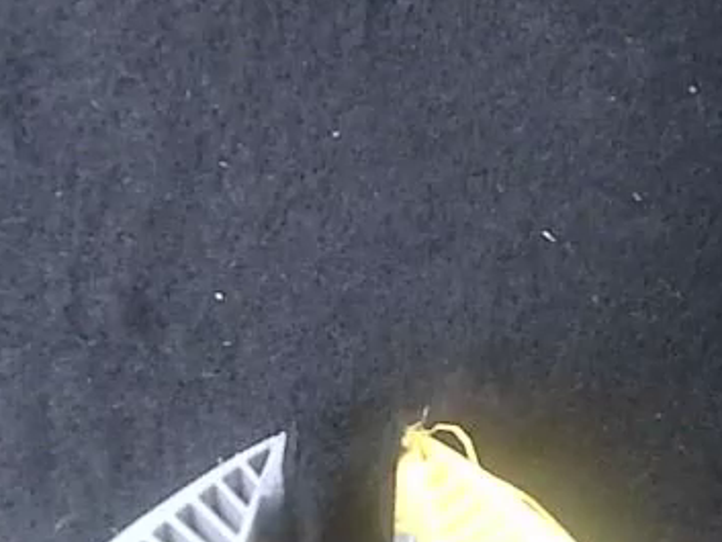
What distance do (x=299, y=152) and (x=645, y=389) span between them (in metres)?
0.06

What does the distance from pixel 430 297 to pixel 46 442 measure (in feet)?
0.20

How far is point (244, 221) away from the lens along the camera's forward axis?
0.14 metres

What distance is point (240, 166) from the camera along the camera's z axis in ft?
0.46

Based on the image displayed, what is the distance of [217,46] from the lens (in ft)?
0.47

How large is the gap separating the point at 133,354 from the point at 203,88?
0.134 ft

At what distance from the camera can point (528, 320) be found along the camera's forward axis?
0.446 feet

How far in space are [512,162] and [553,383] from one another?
0.109 ft

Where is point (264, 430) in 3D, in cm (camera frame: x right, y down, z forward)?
(-1.4, 2.3, 13.5)

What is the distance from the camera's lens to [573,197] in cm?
13.8

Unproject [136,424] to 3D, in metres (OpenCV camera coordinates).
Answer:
(-0.033, 0.023, 0.136)

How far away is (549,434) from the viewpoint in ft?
0.44

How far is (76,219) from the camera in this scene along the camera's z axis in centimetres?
14.0

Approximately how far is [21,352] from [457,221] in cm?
6.7

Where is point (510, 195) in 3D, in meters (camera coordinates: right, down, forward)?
(0.022, -0.011, 0.138)

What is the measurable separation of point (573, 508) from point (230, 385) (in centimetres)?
5.3

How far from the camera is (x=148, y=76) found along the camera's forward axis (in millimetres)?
142

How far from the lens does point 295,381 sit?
0.14 metres
